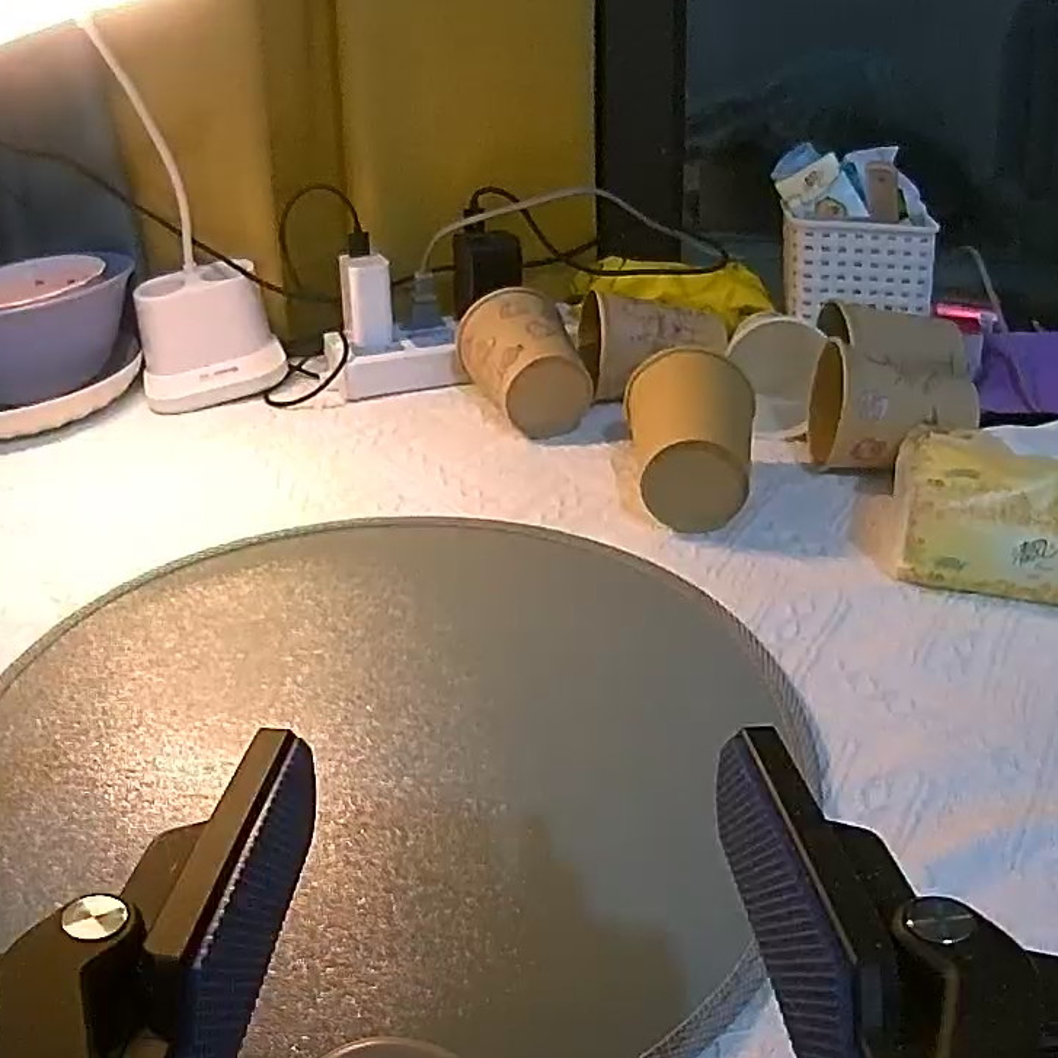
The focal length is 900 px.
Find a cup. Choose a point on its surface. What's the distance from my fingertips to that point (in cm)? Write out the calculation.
Where the fingertips would meet: pixel (524, 756), depth ≈ 12.9 cm
Cup: pixel (684, 402), depth ≈ 41.6 cm
Forward = object depth - fingertip depth = 41.6 - 12.9 = 28.7 cm
Right of the fingertips ≈ 7.8 cm
Down from the fingertips ≈ -8.7 cm
Straight-line distance = √(forward² + right² + down²) = √(28.7² + 7.8² + (-8.7)²) = 31.0 cm
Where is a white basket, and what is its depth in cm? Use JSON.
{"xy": [878, 264], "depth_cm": 52.3}
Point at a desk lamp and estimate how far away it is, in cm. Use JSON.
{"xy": [207, 342], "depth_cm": 59.6}
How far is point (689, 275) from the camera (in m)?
0.541
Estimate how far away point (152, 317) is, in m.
0.578
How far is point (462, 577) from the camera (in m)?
0.389
